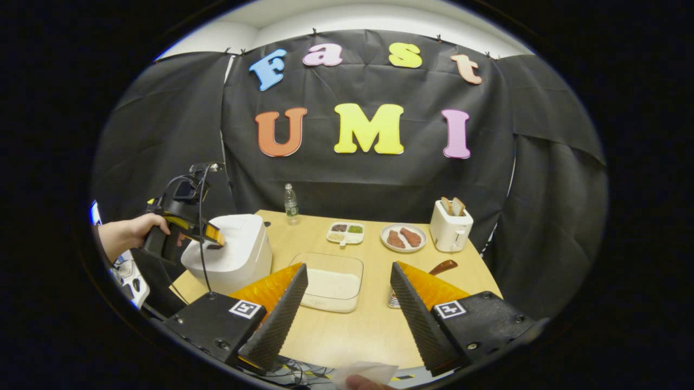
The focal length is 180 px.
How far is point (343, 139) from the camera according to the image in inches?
33.84

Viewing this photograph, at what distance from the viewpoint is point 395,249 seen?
636 mm

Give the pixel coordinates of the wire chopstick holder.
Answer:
[394,299]

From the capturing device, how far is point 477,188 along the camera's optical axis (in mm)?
804

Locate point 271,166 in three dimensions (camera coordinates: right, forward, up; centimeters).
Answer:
(-44.9, 92.2, 21.4)

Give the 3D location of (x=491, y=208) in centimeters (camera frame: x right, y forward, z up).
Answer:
(89.5, 82.0, -7.0)

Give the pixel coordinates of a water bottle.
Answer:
(291, 203)

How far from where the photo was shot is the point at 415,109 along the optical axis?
2.432ft

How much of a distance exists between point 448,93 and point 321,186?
938mm

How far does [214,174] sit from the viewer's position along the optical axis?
0.731 m

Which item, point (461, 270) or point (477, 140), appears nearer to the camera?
point (461, 270)

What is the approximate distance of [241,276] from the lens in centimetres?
29.0

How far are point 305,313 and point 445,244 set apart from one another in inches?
22.40

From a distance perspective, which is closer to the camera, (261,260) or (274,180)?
(261,260)

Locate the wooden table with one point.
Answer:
[352, 330]

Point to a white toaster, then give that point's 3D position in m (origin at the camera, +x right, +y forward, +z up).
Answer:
[450,225], at (0.374, 0.560, -0.110)

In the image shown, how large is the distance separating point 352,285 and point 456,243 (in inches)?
17.28

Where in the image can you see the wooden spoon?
[443, 266]

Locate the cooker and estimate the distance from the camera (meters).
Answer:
[233,254], 0.327 meters

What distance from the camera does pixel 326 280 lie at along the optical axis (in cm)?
49.0

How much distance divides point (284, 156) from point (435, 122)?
0.844 m

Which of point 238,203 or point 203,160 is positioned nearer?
point 203,160

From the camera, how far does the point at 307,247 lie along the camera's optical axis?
669 mm
